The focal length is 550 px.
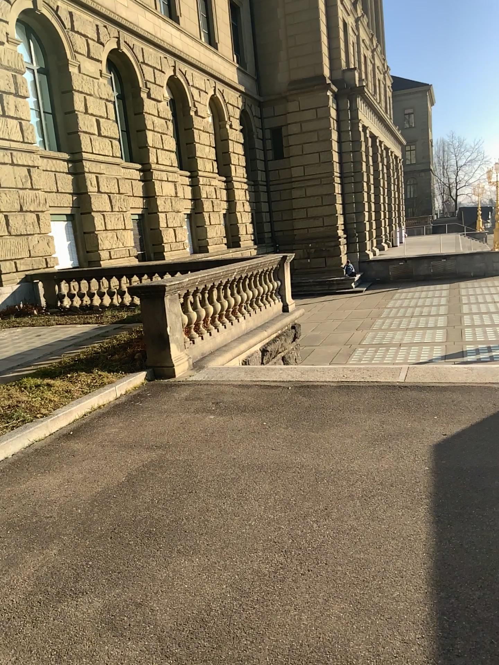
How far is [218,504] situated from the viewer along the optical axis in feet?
10.4

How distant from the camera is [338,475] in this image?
11.2 ft

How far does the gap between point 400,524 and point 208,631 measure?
113cm

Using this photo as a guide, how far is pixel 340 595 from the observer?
2285mm

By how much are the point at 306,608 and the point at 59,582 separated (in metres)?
1.14

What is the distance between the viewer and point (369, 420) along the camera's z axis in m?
4.27

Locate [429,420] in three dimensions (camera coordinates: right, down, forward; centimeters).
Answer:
(135, 72, 412)

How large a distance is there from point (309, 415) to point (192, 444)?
3.30 feet

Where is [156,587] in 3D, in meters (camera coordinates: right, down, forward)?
(-0.41, 1.16, 2.43)

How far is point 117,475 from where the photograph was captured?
3699 millimetres

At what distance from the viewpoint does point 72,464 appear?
13.0 feet

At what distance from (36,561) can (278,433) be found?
199 centimetres

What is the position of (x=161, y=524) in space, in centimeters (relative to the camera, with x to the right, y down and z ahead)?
(-47, 108, 298)

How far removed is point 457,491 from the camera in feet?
9.96

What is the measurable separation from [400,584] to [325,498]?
2.74 ft

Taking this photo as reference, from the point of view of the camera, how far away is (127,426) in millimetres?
4824

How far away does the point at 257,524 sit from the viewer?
2902 millimetres
